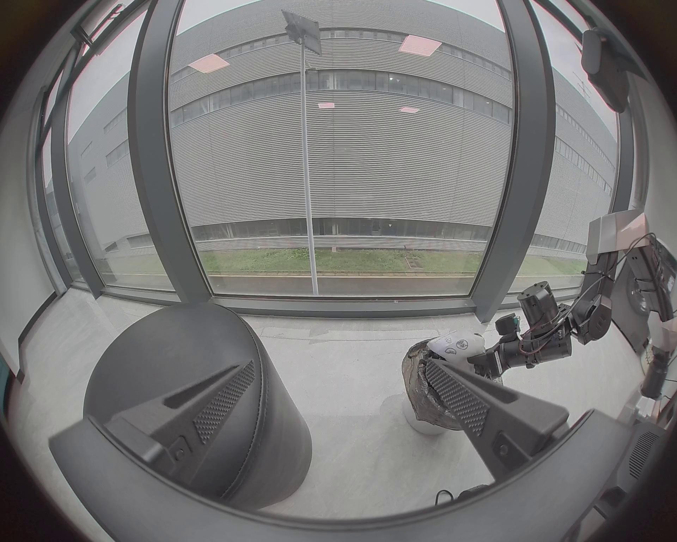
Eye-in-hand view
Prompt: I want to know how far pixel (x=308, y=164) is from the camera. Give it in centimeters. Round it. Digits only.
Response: 58

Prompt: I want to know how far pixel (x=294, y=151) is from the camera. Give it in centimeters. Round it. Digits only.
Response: 56

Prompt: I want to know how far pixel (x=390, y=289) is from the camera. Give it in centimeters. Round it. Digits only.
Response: 86

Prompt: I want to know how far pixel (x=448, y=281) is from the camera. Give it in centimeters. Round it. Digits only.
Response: 83

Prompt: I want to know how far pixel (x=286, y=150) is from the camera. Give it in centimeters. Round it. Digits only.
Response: 55

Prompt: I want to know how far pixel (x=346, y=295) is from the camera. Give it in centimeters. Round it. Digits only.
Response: 88

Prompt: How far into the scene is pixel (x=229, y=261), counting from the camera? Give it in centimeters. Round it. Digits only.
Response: 79

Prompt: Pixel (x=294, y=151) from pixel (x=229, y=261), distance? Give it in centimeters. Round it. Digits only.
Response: 57

